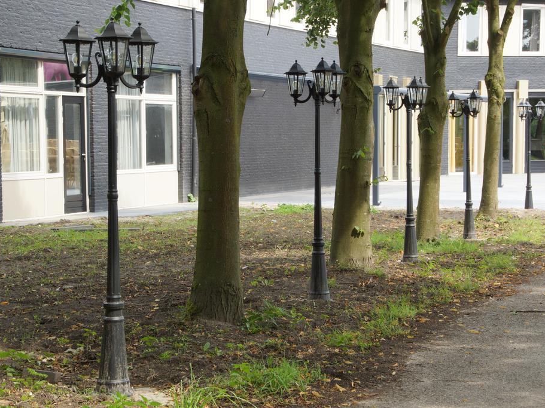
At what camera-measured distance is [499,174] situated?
92.0 feet

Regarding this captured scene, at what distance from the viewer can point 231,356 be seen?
21.6 feet

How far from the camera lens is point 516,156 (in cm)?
3496

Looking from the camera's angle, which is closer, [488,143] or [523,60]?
[488,143]

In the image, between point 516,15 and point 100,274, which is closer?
point 100,274

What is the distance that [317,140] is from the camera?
871cm

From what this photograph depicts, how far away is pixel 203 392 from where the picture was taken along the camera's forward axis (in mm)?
5710

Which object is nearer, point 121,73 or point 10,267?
point 121,73

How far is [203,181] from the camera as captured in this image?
7.40 m

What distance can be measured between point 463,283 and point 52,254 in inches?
232

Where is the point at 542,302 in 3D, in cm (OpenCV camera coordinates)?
(306, 112, 930)

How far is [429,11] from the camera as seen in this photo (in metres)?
13.1

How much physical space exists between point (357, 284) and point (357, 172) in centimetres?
144

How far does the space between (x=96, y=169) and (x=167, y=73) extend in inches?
142

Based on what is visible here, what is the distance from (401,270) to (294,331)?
3808mm

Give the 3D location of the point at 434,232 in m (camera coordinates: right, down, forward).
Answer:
(2.65, 0.47, 13.44)

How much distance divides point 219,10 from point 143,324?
291 centimetres

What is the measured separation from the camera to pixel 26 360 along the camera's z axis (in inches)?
253

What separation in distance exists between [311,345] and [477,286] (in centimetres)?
381

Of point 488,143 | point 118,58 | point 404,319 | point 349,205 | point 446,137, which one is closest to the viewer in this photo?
point 118,58

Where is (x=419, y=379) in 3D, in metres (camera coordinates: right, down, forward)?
(1.12, 1.34, 6.29)

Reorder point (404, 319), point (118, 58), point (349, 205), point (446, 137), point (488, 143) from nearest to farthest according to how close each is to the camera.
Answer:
1. point (118, 58)
2. point (404, 319)
3. point (349, 205)
4. point (488, 143)
5. point (446, 137)

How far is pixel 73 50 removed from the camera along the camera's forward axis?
6.15 m
